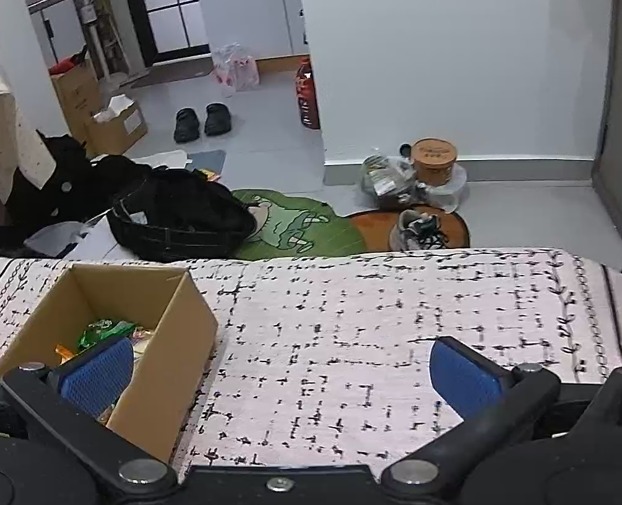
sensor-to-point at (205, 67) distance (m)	2.77
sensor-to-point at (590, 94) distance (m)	1.18
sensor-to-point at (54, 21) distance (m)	2.23
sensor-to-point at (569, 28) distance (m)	1.07
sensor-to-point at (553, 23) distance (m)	1.07
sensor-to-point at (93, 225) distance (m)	1.26
